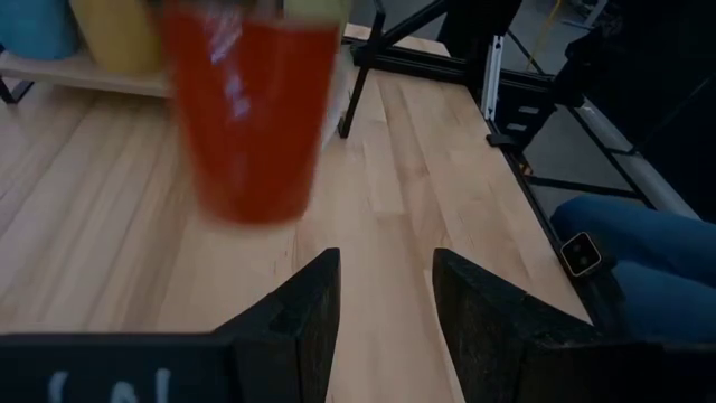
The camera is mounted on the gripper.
**Question:** gripper to the red mug seen at 248,106 move?? left right up down fwd back
[cm] Reply in plain English.
**Answer:** About 6cm to the left, 4cm up and 8cm forward.

